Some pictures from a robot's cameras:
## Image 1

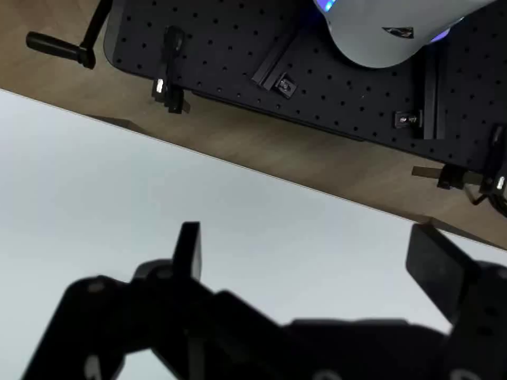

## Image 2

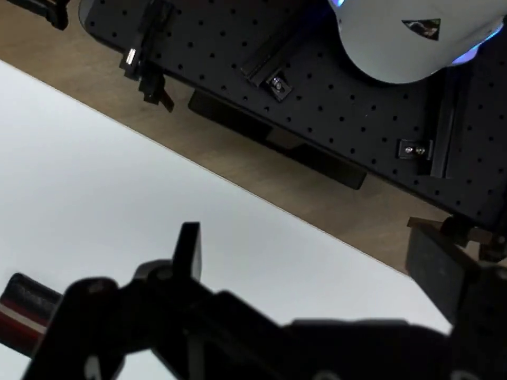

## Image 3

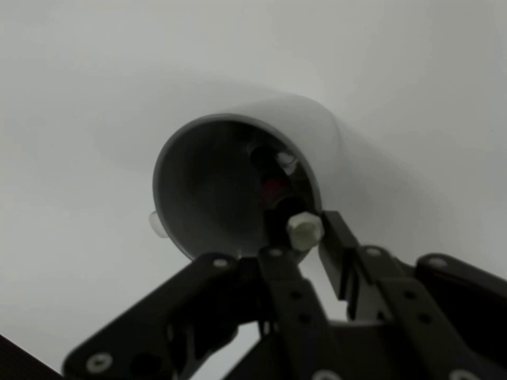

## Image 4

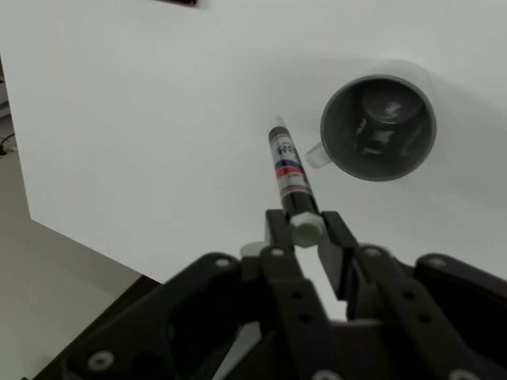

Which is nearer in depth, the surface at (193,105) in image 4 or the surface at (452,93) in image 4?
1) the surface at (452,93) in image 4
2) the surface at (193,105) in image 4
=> 1) the surface at (452,93) in image 4
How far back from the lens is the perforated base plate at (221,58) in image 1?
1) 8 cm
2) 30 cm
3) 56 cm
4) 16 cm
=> 3) 56 cm
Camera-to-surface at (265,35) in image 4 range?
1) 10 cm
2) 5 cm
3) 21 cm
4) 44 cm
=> 4) 44 cm
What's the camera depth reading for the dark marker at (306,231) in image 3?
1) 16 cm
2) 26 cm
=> 1) 16 cm
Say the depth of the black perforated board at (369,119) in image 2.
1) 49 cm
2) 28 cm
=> 1) 49 cm
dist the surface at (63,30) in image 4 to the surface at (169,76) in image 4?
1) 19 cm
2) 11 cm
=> 1) 19 cm
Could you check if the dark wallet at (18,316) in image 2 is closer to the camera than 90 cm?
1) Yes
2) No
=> 1) Yes
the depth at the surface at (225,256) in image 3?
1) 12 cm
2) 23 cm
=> 1) 12 cm
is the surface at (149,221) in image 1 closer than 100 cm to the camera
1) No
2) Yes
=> 2) Yes
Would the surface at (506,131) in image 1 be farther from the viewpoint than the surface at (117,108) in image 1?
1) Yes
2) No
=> 2) No
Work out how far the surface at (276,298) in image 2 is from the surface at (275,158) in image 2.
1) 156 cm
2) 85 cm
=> 2) 85 cm
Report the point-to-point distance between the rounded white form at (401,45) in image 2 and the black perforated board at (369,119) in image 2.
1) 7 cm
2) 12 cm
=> 2) 12 cm
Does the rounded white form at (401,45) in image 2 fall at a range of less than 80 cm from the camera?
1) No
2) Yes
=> 2) Yes
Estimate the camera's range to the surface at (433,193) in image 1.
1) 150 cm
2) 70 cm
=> 1) 150 cm
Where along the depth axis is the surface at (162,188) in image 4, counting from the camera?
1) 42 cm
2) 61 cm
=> 2) 61 cm
